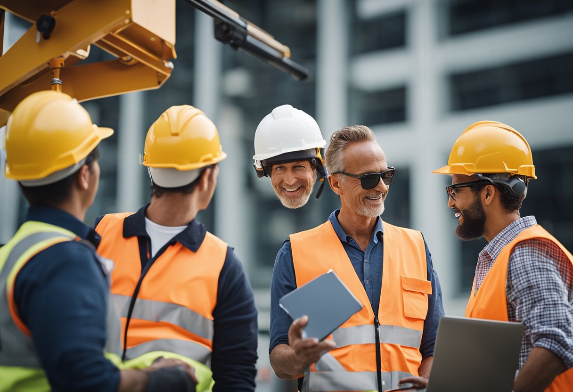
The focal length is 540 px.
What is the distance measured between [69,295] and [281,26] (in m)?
11.0

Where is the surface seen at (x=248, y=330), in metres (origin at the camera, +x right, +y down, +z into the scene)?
(-0.16, 0.55, 2.18)

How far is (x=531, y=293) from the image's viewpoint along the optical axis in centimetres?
229

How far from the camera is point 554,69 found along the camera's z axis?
9.06m

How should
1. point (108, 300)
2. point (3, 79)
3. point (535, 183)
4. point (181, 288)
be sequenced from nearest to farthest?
point (108, 300) < point (181, 288) < point (3, 79) < point (535, 183)

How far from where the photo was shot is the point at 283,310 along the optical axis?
8.79 ft

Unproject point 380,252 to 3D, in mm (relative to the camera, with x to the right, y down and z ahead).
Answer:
(499, 299, 2850)

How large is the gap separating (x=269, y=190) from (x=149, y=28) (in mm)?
9232

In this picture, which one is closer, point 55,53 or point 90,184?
point 90,184

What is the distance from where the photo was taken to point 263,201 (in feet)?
38.2

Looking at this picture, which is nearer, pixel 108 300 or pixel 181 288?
pixel 108 300

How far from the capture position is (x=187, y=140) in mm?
2166

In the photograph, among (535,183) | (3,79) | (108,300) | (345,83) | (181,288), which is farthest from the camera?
(345,83)

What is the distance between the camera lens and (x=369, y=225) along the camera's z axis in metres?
2.96

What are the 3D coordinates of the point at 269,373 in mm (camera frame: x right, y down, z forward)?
(-230, 2372, 7180)

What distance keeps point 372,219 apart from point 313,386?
959 millimetres

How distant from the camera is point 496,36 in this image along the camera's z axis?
9.67m

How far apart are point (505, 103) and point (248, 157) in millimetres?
5287

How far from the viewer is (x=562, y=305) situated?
2.23 meters

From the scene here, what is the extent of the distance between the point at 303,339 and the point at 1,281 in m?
1.05

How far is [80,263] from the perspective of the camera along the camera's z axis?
5.34 feet

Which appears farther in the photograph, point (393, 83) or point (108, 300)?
point (393, 83)

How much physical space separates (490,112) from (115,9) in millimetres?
8698
